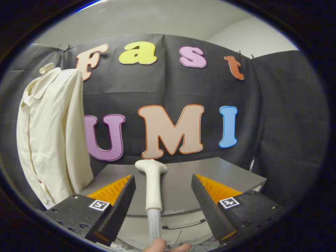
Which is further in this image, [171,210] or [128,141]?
[128,141]

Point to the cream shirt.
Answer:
[50,136]

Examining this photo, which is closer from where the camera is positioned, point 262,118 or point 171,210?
point 171,210

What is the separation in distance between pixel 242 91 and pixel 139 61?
722 mm

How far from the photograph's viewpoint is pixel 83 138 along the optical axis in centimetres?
24.4

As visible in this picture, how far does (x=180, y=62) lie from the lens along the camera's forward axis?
583 millimetres

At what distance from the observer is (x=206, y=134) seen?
622mm

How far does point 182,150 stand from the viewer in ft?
1.961

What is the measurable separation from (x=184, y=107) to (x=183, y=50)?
45.3 centimetres

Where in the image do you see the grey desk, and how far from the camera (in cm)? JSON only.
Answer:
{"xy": [239, 182], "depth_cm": 25.2}

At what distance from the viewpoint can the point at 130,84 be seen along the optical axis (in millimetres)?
535

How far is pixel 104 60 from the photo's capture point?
501 mm

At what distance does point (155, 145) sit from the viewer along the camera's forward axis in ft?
1.855

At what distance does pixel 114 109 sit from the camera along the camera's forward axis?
0.523m

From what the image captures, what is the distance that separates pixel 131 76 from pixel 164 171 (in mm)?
540

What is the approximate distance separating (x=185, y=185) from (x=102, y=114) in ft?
1.698

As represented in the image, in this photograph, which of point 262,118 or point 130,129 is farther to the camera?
point 262,118

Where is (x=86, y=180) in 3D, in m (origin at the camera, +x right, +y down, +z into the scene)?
(-0.230, 0.173, 0.228)

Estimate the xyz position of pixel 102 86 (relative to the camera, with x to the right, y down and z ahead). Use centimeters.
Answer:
(-34.7, -24.3, 50.7)
